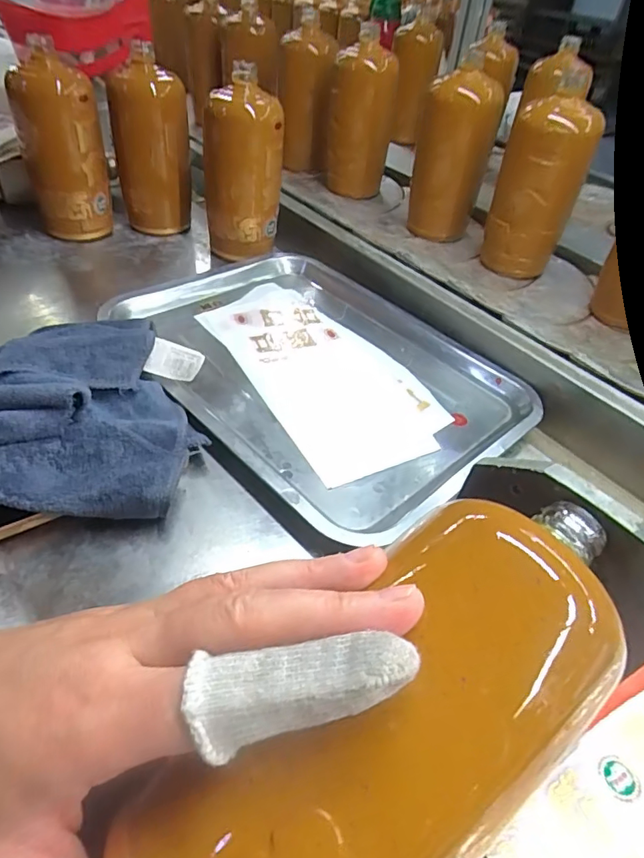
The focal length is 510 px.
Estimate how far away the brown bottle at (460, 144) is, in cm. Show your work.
Edge pixels: (479, 46), (423, 239)
Physical size: about 24.4 cm
Size in the image = sqrt((479 - 423)^2 + (239 - 46)^2) = 201 px
Distance = focal length * physical size / size in the image = 510 * 24.4 / 201 = 61.9 cm
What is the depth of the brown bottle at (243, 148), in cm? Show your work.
Edge pixels: (243, 61), (243, 259)
Physical size: about 22.1 cm
Size in the image = 259 - 61 = 198 px
Distance = focal length * physical size / size in the image = 510 * 22.1 / 198 = 56.9 cm
